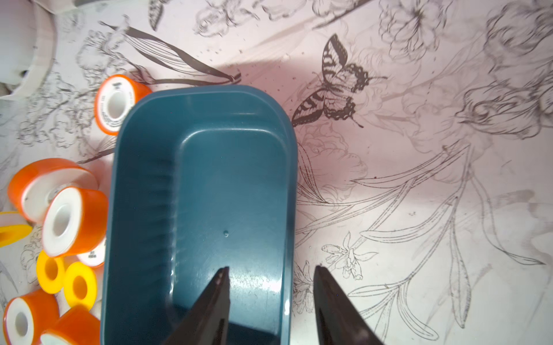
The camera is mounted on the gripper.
sideways move needed to align with the labelled roll at (119, 94)? [centimetres] Format: JSON Use signs: + is right. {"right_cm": -18.9}
Which way, up or down in the wrist camera picture, should the jaws move so they point straight at the labelled roll at (119, 94)? Format: JSON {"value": "up"}
my fingertips and the orange roll at (75, 329), less than 20 cm apart? Format: JSON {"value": false}
Report the distance the labelled roll at (119, 94) lies ahead of the fingertips along the gripper's heading. [centimetres] Format: JSON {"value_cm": 18.8}
